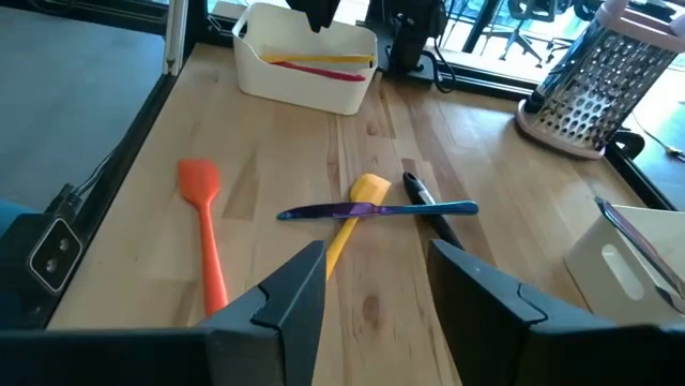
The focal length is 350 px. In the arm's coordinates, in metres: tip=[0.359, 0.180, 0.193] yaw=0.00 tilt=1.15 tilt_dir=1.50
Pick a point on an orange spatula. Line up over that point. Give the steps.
Orange spatula: pixel (198, 173)
Spot straight below the gripper: below the picture
Gap right in the picture ≈ -0.144 m
Gap up in the picture ≈ 0.210 m
Picture right, in the arm's axes = (cos(yaw), sin(yaw)) = (cos(0.00), sin(0.00)) = (1.000, 0.000)
Picture up, in the arm's axes = (-sin(yaw), cos(yaw)) = (0.000, 1.000)
Move = gap right · picture right + gap up · picture up = -0.144 · (1.000, 0.000) + 0.210 · (0.000, 1.000) = (-0.144, 0.210) m
Target = tip + move = (0.359, 0.180) + (-0.144, 0.210) = (0.215, 0.390) m
Length of the move = √((-0.144)² + 0.210²) = 0.255 m
Already lined up (within 0.02 m)? 0.255 ≥ 0.02, so no
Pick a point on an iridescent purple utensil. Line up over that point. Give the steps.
Iridescent purple utensil: pixel (346, 209)
Spot straight below the gripper: below the picture
Gap right in the picture ≈ 0.018 m
Gap up in the picture ≈ 0.188 m
Picture right, in the arm's axes = (cos(yaw), sin(yaw)) = (cos(0.00), sin(0.00)) = (1.000, 0.000)
Picture up, in the arm's axes = (-sin(yaw), cos(yaw)) = (0.000, 1.000)
Move = gap right · picture right + gap up · picture up = 0.018 · (1.000, 0.000) + 0.188 · (0.000, 1.000) = (0.018, 0.188) m
Target = tip + move = (0.359, 0.180) + (0.018, 0.188) = (0.377, 0.368) m
Length of the move = √(0.018² + 0.188²) = 0.189 m
Already lined up (within 0.02 m)? 0.189 ≥ 0.02, so no
